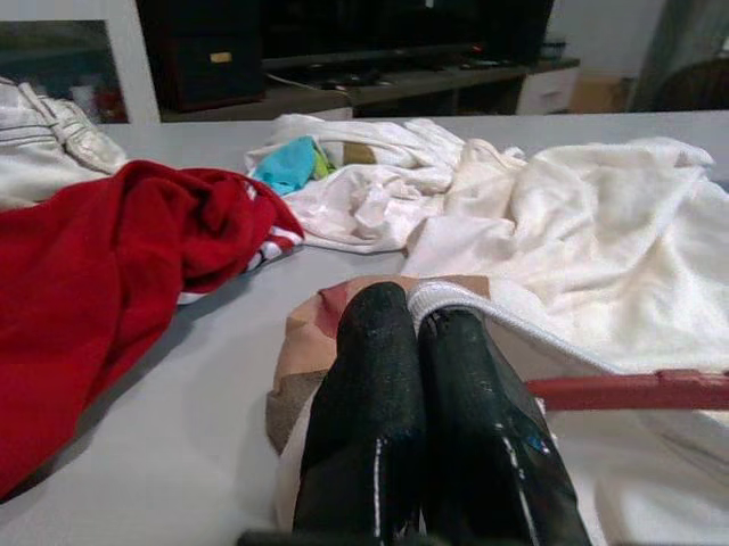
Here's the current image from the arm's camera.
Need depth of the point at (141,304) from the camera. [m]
The depth is 0.213 metres.
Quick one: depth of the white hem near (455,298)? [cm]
8.4 centimetres.
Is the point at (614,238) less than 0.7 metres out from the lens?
Yes
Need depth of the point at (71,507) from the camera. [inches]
Close to 6.4 inches.
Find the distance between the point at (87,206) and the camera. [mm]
About 228 millimetres from the camera.
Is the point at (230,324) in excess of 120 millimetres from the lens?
Yes
